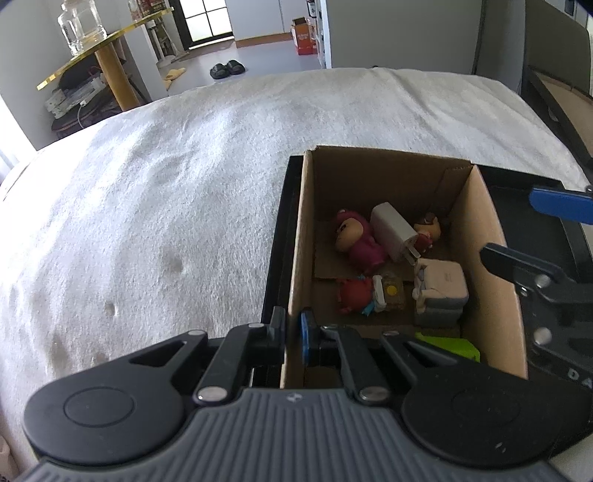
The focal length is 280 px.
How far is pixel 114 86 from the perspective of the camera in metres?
0.672

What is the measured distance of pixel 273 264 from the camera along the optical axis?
0.232m

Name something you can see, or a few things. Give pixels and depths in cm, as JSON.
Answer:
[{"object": "white charger", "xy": [394, 231], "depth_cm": 21.2}, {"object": "red toy", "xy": [355, 294], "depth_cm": 20.1}, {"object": "open cardboard box", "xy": [481, 237], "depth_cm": 16.6}]

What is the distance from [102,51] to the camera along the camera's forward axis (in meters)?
0.547

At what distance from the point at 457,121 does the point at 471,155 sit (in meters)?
0.093

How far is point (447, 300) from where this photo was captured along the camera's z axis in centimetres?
16.6

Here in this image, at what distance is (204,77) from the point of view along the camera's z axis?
5.407 ft

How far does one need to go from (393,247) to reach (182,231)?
22.1 centimetres

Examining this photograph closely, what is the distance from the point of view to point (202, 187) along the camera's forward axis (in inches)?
13.23

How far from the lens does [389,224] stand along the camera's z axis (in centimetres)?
21.6

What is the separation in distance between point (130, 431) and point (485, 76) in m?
1.752

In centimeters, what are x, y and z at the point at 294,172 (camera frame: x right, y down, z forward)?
(0.2, -7.8, 28.8)

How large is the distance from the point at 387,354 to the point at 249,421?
0.052m

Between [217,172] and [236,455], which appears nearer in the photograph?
[236,455]

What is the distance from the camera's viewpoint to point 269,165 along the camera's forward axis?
0.344 m

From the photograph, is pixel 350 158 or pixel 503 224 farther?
pixel 503 224

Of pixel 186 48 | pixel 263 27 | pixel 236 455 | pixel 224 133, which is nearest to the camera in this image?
pixel 236 455

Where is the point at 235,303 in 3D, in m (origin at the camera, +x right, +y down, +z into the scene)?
(-0.050, 0.051, 0.236)
